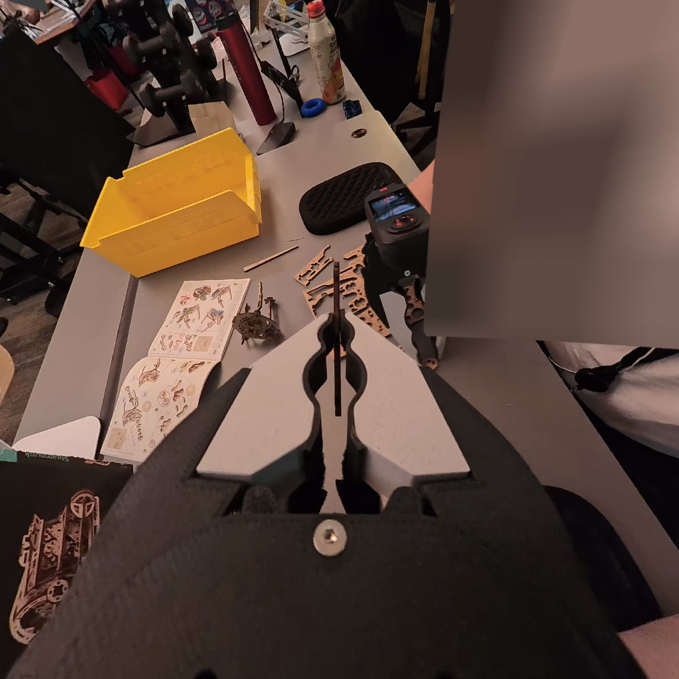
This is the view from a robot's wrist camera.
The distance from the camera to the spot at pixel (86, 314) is 0.55 metres.
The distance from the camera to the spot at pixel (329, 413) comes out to 0.35 metres.
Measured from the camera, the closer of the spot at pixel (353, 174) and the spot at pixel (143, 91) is the spot at pixel (353, 174).
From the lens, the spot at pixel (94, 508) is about 0.31 metres away.
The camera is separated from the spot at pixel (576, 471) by 0.26 metres.
